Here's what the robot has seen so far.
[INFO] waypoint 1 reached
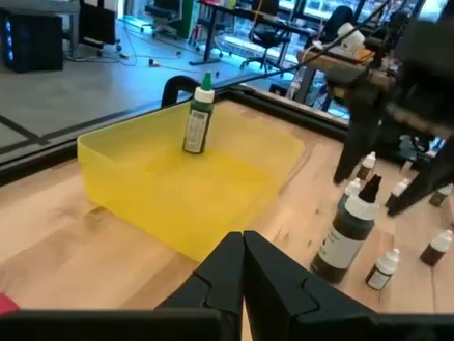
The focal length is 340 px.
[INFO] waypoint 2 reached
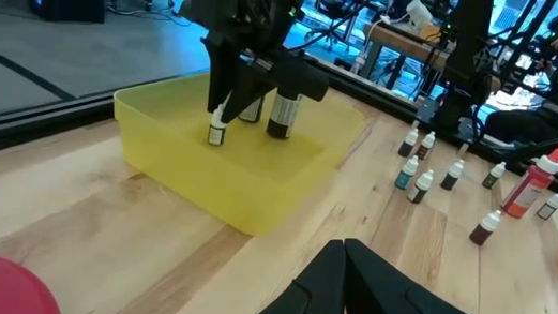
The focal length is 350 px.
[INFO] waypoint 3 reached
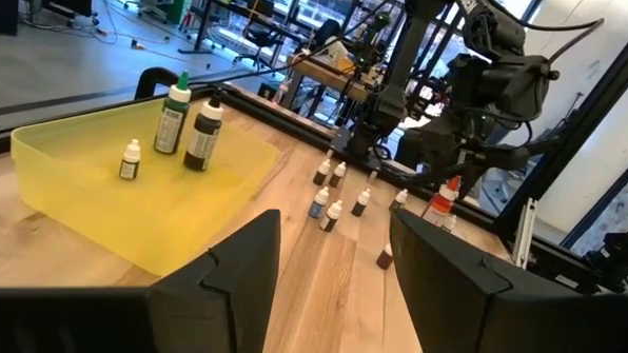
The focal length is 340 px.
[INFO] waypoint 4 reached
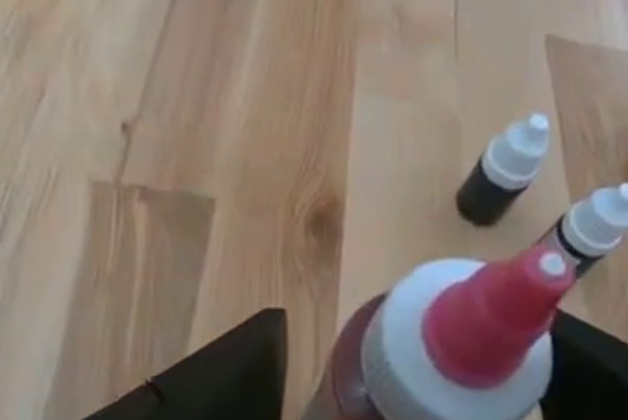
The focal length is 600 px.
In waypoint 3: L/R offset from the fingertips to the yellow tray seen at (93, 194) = 192 millimeters left
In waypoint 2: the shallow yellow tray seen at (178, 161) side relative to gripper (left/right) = Left
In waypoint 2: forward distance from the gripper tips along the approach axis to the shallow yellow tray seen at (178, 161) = 205 millimeters
